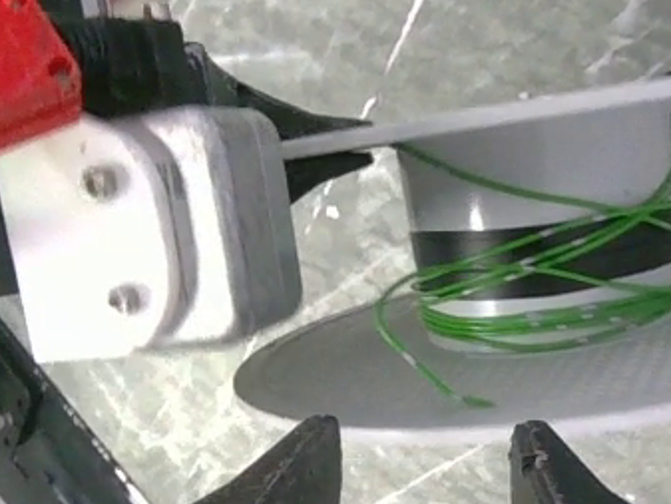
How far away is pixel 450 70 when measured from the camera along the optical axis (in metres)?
0.396

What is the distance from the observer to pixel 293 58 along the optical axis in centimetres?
45.7

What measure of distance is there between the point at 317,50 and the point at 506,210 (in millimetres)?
235

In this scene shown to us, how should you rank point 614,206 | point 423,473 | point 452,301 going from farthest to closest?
point 423,473, point 452,301, point 614,206

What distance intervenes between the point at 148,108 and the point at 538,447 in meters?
0.087

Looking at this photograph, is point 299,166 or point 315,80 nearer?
point 299,166

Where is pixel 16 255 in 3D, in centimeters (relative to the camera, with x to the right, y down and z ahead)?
(-5.5, 0.1, 16.1)

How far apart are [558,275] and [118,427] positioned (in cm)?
43.0

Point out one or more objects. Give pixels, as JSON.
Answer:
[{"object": "cable", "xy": [536, 271]}]

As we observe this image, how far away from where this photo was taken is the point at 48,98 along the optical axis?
5.59 inches

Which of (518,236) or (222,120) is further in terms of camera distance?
(518,236)

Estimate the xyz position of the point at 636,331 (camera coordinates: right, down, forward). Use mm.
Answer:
(84, 22, 232)

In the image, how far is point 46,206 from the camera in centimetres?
15.7

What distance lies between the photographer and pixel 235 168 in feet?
0.501

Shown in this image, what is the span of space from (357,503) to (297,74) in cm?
22.6

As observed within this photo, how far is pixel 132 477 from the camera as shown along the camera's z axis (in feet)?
1.930

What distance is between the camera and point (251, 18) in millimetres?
473

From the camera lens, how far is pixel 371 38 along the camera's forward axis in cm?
42.4
